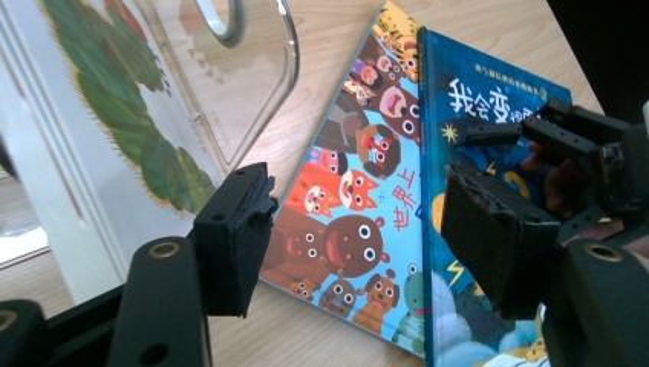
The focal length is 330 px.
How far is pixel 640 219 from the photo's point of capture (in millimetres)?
218

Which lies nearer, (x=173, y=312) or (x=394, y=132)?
(x=173, y=312)

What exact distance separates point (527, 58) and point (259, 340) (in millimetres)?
439

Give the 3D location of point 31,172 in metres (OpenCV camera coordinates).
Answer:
(-0.074, -0.003, 0.084)

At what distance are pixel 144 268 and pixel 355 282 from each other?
0.174 meters

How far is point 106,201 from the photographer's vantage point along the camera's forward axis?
0.295 ft

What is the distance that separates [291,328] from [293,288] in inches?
1.32

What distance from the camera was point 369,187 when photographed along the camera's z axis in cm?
24.4

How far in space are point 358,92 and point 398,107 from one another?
38mm

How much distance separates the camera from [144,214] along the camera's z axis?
104 mm

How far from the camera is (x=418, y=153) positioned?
0.894 feet

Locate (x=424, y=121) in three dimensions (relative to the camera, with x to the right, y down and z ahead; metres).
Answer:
(0.083, -0.051, 0.275)

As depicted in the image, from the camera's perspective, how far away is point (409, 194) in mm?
258

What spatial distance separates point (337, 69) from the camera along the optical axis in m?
0.284

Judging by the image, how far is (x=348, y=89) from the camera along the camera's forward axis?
257 mm

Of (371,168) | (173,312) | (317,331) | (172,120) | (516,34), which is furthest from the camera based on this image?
(516,34)
